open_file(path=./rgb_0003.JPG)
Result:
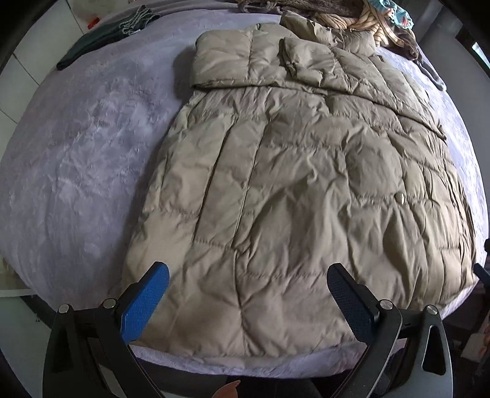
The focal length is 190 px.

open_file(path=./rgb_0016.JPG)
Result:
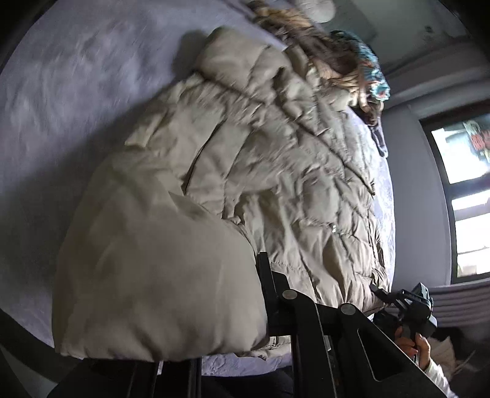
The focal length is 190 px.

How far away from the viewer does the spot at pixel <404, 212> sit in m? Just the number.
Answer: 0.986
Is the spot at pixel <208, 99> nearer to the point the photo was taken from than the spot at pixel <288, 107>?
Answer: Yes
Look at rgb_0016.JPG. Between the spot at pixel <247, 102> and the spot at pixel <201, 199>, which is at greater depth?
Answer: spot at pixel <247, 102>
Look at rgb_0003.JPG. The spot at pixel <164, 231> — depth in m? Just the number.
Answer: 0.157
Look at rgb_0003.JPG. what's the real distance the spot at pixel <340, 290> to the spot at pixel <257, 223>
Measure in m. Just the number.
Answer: 0.094
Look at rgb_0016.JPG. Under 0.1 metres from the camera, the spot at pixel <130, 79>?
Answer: No
